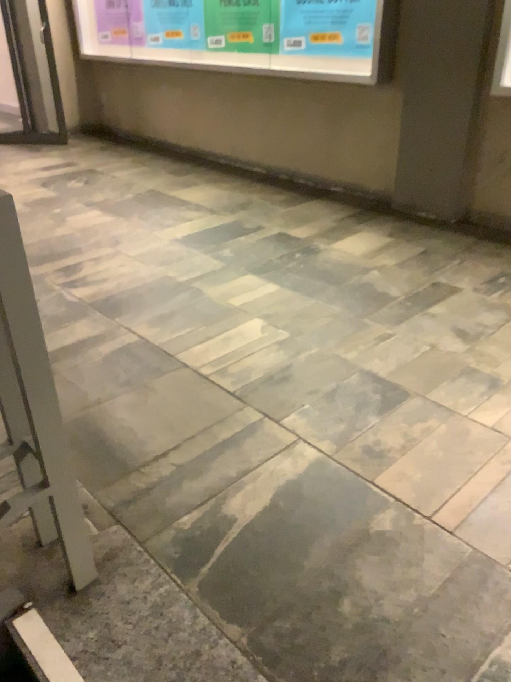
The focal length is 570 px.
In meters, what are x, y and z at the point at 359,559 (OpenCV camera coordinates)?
(0.25, 0.53, 1.35)

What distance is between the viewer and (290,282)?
272cm

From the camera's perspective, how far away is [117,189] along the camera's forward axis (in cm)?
423

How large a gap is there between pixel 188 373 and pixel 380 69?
8.31 feet

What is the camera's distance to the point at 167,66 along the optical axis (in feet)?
16.4

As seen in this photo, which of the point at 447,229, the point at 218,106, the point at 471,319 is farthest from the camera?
the point at 218,106

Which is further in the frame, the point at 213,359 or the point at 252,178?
the point at 252,178

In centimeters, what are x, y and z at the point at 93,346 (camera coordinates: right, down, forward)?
(-64, 5, 226)

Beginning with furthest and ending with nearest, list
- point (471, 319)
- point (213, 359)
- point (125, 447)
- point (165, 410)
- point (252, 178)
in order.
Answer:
point (252, 178), point (471, 319), point (213, 359), point (165, 410), point (125, 447)

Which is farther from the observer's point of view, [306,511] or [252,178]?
[252,178]

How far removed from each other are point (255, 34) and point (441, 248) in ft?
7.71

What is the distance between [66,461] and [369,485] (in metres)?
0.83

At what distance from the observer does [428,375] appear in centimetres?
202

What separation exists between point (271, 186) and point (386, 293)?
1.97 m

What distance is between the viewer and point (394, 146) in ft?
12.2

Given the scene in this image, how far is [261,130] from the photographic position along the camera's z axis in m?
4.57

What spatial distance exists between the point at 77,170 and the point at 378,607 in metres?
4.36

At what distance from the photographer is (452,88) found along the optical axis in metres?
3.22

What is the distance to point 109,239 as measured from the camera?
3293 mm

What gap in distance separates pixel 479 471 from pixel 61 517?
1.11 metres

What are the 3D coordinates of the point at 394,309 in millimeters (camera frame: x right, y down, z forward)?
(605, -106, 2475)

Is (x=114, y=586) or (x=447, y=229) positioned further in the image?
(x=447, y=229)

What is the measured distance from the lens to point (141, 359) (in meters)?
2.17
